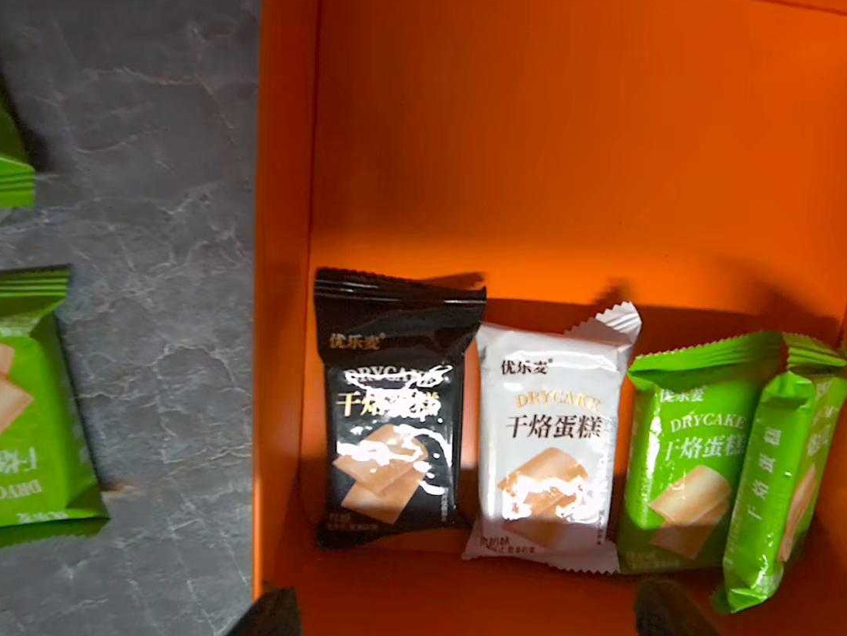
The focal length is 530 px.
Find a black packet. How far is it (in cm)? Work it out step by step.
Pixel: (395, 329)
Endpoints: (399, 279), (399, 532)
Apparent span = 532 - 279 = 253 px
True span: about 7.8 cm
Depth = focal length * true span / apparent span = 530 * 7.8 / 253 = 16.3 cm
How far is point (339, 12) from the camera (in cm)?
15.2
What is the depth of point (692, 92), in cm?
16.4
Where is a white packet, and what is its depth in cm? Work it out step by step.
Pixel: (550, 378)
Endpoints: (540, 560), (558, 335)
Apparent span = sqrt((558 - 540)^2 + (560 - 335)^2) = 226 px
True span: about 7.3 cm
Depth = focal length * true span / apparent span = 530 * 7.3 / 226 = 17.1 cm
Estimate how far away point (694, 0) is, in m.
0.159
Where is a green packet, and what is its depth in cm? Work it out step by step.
Pixel: (804, 397)
Endpoints: (740, 610), (819, 342)
Apparent span = sqrt((819 - 740)^2 + (610 - 342)^2) = 279 px
True span: about 8.2 cm
Depth = focal length * true span / apparent span = 530 * 8.2 / 279 = 15.6 cm
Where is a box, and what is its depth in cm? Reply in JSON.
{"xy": [747, 99], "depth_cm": 16.6}
